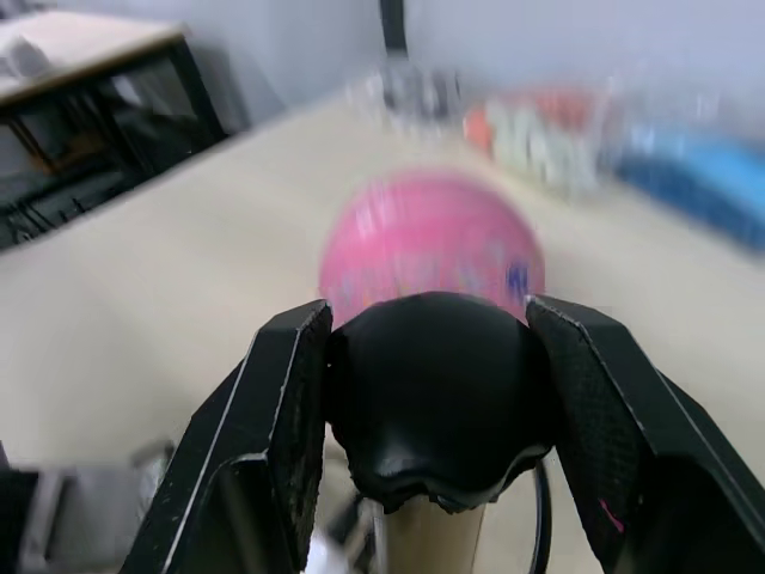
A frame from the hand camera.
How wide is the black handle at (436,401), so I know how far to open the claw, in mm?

40mm or so.

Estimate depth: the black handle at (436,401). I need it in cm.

7.5cm.

